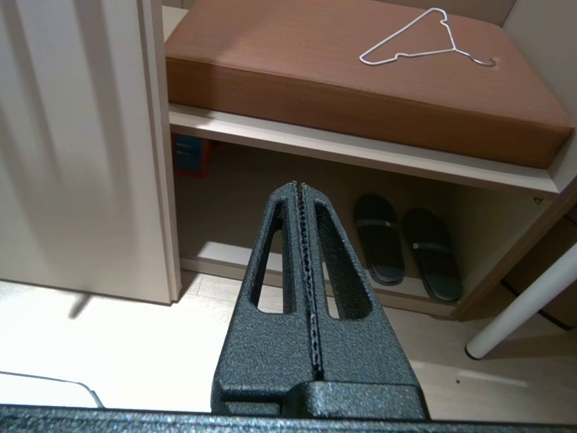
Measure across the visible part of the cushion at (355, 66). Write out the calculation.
Actual size ≈ 66.2 cm
Opposite edges: (172, 33), (560, 103)
Apparent size = sqrt((560 - 172)^2 + (103 - 33)^2) = 394 px
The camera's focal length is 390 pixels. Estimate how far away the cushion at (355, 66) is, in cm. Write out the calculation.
Depth = focal length * actual size / apparent size = 390 * 66.2 / 394 = 65.5 cm
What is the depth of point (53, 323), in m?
0.820
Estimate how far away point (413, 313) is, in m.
0.926
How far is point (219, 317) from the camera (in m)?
0.870
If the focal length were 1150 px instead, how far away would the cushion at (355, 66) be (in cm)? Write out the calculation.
Depth = focal length * actual size / apparent size = 1150 * 66.2 / 394 = 193.2 cm
